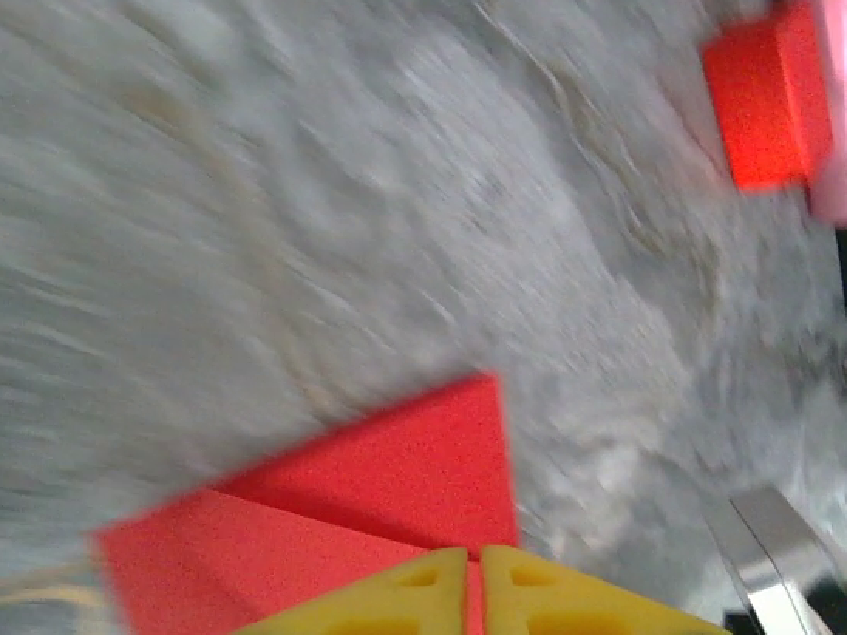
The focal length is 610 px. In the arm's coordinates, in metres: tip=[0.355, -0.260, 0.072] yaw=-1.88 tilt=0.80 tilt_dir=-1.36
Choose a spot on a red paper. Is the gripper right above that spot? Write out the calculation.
Red paper: pixel (393, 475)
Where the gripper would land: (306, 496)
Gap right in the image ≈ 0.023 m
Gap up in the image ≈ 0.001 m
Image right, in the arm's axes = (cos(yaw), sin(yaw)) = (cos(-1.88), sin(-1.88)) = (-0.304, -0.953)
Image up, in the arm's axes = (-sin(yaw), cos(yaw)) = (0.953, -0.304)
Move = gap right × image right + gap up × image up = 0.023 × (-0.304, -0.953) + 0.001 × (0.953, -0.304) = (-0.006, -0.022) m
Target = tip + move = (0.355, -0.260) + (-0.006, -0.022) = (0.349, -0.282) m
Length of the move = √((-0.006)² + (-0.022)²) = 0.023 m
Lined up (within 0.02 m)? 0.023 ≥ 0.02, so no
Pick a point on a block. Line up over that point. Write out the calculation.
Block: pixel (764, 96)
Where the gripper would land: (306, 496)
Gap right in the image ≈ 0.174 m
Gap up in the image ≈ 0.117 m
Image right, in the arm's axes = (cos(yaw), sin(yaw)) = (cos(-1.88), sin(-1.88)) = (-0.304, -0.953)
Image up, in the arm's axes = (-sin(yaw), cos(yaw)) = (0.953, -0.304)
Move = gap right × image right + gap up × image up = 0.174 × (-0.304, -0.953) + 0.117 × (0.953, -0.304) = (0.059, -0.201) m
Target = tip + move = (0.355, -0.260) + (0.059, -0.201) = (0.414, -0.461) m
Length of the move = √(0.059² + (-0.201)²) = 0.209 m
Lined up before the move (within 0.02 m)? 0.209 ≥ 0.02, so no
